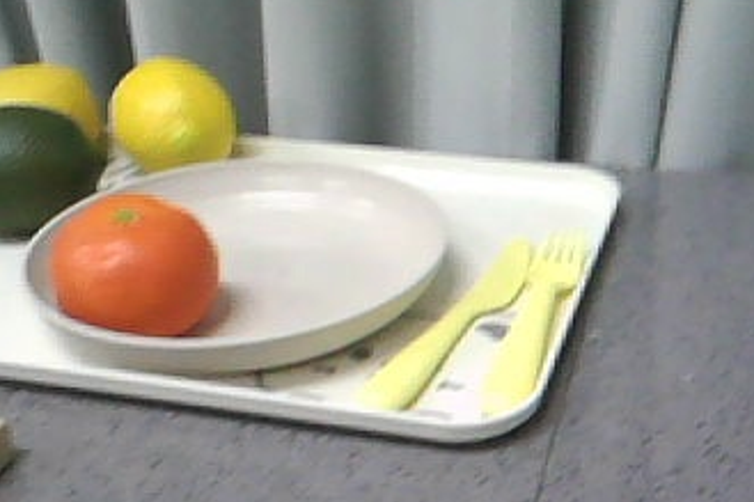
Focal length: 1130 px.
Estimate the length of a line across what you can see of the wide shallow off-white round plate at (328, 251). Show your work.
Real span ~ 19.1 cm
Edges: (36, 299), (445, 230)
Span in pixels = sqrt((445 - 36)**2 + (299 - 230)**2) = 415 px
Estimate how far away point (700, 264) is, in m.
0.580
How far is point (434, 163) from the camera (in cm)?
66.6
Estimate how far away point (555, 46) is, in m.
0.671
